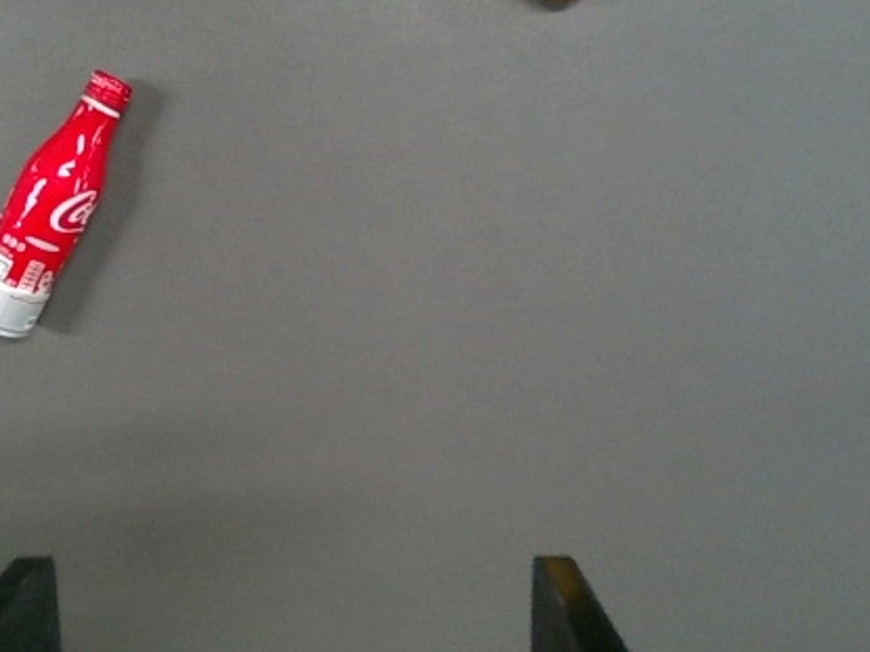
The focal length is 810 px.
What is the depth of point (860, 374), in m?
0.616
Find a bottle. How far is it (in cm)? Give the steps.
Pixel: (55, 198)
Edges: (16, 186), (87, 222)
Apparent span = √((87 − 16)² + (222 − 186)²) = 80 px
Actual span ≈ 5.1 cm
Depth = focal length × actual span / apparent span = 810 × 5.1 / 80 = 51.6 cm
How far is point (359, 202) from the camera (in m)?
0.581
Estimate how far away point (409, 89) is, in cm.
56.9
